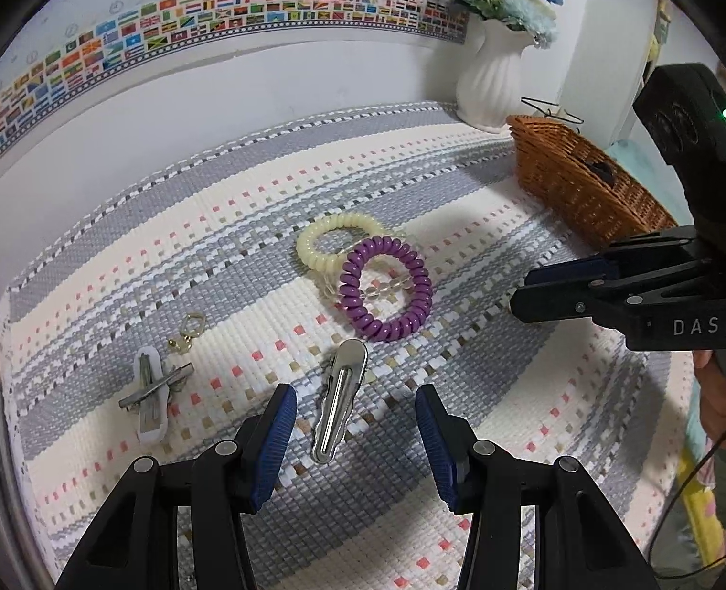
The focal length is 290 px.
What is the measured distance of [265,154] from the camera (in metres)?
0.235

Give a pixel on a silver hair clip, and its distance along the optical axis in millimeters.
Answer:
(339,398), 126 millimeters

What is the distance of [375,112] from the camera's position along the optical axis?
310 millimetres

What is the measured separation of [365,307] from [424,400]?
0.066 meters

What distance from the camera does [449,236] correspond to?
199 mm

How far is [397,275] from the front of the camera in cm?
17.3

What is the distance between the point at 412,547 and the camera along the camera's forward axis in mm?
88

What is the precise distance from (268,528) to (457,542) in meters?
0.082

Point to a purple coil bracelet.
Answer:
(387, 290)

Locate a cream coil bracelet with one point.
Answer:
(339, 242)

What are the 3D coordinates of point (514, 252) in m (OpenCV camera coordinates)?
(0.113, -0.033, 0.197)

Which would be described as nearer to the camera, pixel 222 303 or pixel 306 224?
pixel 222 303

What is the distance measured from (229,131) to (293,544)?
0.328 meters

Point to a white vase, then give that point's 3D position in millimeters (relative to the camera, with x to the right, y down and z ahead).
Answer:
[496,78], at (175, -288, 279)

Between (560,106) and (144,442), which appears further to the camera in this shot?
(560,106)

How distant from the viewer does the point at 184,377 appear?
123 millimetres

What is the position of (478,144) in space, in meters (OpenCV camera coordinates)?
(0.145, -0.191, 0.315)

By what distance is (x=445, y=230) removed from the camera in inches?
7.98

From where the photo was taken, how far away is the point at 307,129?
0.266 metres

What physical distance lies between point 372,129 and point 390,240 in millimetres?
205

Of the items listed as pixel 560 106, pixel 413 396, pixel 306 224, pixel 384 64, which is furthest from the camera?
pixel 560 106
